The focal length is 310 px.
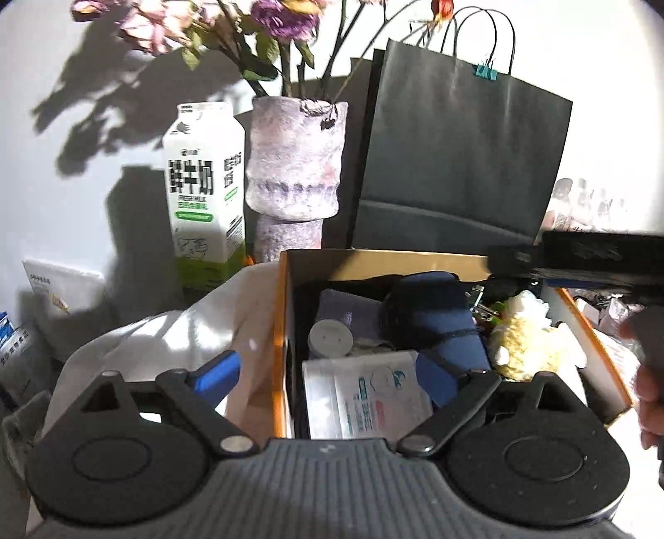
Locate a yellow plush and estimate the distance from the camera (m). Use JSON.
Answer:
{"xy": [525, 336], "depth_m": 0.230}

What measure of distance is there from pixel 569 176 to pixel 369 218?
0.391 meters

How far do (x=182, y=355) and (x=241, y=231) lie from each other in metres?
0.218

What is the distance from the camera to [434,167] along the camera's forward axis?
13.39 inches

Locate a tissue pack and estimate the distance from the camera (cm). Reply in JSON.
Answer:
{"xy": [369, 398], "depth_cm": 18.8}

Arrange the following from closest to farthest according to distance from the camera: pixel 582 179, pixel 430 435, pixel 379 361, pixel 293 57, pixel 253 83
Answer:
pixel 430 435
pixel 379 361
pixel 293 57
pixel 253 83
pixel 582 179

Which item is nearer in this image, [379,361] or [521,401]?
[521,401]

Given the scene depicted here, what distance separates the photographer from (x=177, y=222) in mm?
334

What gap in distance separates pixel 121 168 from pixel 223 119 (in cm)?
34.7

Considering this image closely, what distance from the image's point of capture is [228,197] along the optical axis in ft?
1.099

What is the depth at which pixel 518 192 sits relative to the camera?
33.4cm

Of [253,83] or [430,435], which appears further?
[253,83]

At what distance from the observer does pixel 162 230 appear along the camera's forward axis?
0.542 meters

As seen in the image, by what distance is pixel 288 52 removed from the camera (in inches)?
9.92

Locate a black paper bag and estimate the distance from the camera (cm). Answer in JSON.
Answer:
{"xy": [461, 157], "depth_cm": 33.0}

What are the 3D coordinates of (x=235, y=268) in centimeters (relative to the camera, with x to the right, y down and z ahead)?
(-12.2, -1.2, 39.4)

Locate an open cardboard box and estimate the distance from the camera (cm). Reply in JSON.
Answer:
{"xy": [385, 262], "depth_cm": 30.7}

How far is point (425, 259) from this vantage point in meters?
0.311

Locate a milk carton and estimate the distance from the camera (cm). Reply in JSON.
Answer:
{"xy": [203, 194], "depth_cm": 31.1}

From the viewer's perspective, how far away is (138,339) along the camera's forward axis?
0.736 feet

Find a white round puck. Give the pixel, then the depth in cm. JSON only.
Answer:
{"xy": [330, 338], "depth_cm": 26.7}

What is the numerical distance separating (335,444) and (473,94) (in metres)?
0.384

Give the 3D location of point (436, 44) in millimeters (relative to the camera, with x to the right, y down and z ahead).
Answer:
(154, -333, 330)
